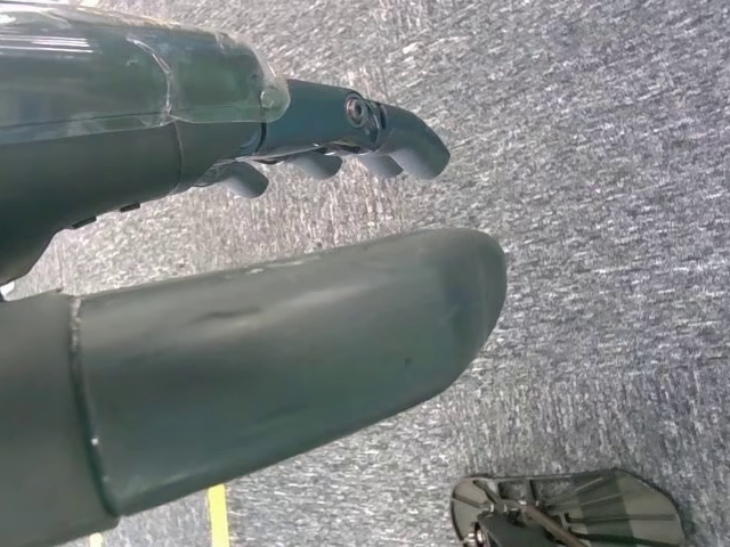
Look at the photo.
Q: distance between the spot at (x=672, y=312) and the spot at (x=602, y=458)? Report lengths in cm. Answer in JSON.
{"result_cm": 15.2}
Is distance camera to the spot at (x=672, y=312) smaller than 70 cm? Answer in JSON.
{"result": true}
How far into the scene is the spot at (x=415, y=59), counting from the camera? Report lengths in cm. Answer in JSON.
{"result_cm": 62.6}
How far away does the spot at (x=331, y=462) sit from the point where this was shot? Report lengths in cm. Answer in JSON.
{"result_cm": 64.5}
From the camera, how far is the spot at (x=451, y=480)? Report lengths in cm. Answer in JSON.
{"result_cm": 55.9}
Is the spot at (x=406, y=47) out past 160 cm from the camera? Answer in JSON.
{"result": false}
